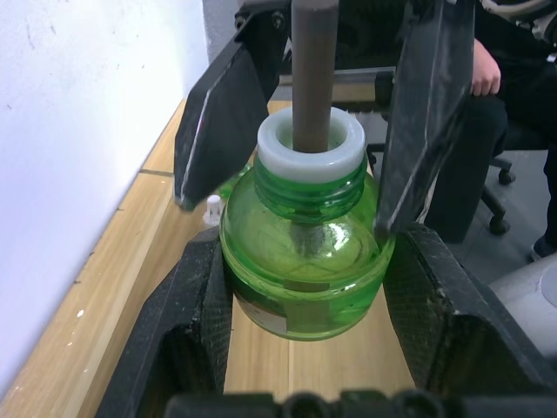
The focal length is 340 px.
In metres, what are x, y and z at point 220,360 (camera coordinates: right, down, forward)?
(-0.012, 0.032, 0.071)

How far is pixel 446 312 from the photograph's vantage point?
6.0 centimetres

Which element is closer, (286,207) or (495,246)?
(286,207)

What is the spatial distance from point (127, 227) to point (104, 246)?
1.24 inches

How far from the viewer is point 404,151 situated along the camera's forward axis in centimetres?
6.9

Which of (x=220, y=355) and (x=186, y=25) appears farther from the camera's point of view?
(x=186, y=25)

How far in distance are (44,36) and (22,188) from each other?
0.463 ft

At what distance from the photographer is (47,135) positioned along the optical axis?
31.7 centimetres

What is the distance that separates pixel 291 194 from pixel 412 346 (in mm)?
42

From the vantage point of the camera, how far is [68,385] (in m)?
0.238

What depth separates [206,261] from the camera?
72 millimetres

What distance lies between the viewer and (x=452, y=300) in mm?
61

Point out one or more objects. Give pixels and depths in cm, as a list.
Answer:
- dark brown wick rod (312, 61): 5.5 cm
- white collar (305, 165): 6.1 cm
- liquid bottle (305, 262): 6.9 cm

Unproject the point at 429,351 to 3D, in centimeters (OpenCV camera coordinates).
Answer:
(2.9, 2.8, 6.5)

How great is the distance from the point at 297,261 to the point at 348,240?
11 millimetres

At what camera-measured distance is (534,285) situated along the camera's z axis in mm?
328

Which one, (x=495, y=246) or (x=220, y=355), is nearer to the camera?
(x=220, y=355)

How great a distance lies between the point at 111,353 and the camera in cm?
25.5
